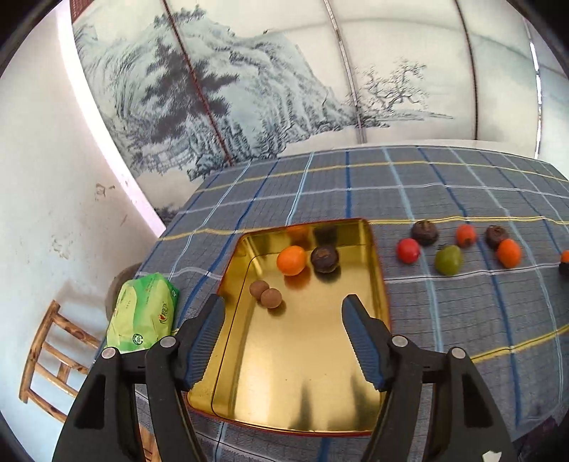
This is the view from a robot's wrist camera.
Compared with panning left, does panning the camera right carry less or more chance of the green tissue pack at (143,315) blocking the middle of the view?
(A) less
(B) more
(A) less

If the robot kept only the right half of the image, would the dark fruit at (423,231) still be visible?
(A) yes
(B) no
(A) yes

Told to pick the object farther right in the photo, which should the robot choose: the green tissue pack at (143,315) or the dark fruit at (423,231)?
(A) the dark fruit
(B) the green tissue pack
(A) the dark fruit

